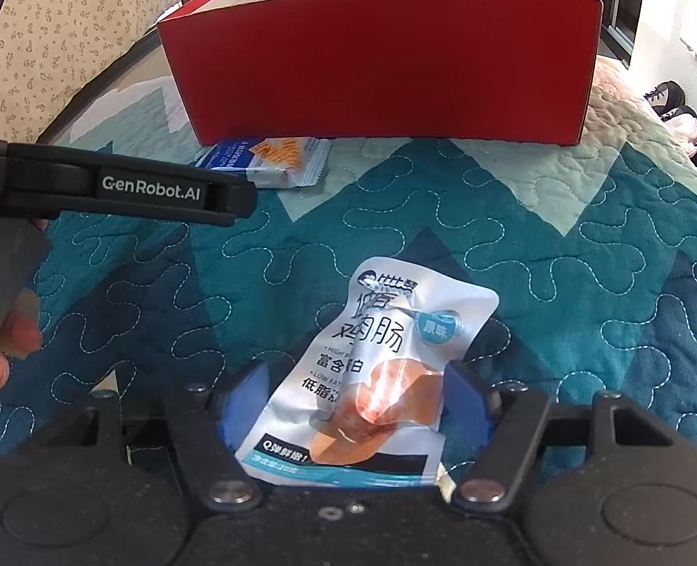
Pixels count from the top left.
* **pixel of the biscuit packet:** 275,161
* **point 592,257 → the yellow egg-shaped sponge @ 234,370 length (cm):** no yellow egg-shaped sponge in this image
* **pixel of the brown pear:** not in this picture
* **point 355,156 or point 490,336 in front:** point 490,336
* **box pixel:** 378,66
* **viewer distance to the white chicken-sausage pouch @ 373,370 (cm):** 15.4
